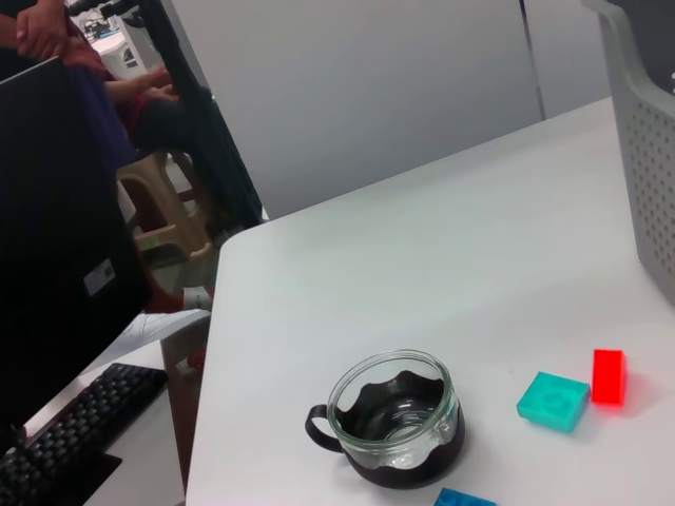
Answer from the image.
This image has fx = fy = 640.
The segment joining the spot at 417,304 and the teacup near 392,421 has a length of 13.2 cm.
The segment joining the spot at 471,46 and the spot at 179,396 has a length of 60.0 cm.
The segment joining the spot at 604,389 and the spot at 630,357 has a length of 3.9 cm.
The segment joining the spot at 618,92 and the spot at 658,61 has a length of 7.5 cm.
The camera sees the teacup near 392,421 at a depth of 40.1 cm.
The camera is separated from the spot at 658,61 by 42.3 cm.
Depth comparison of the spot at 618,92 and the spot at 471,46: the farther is the spot at 471,46.
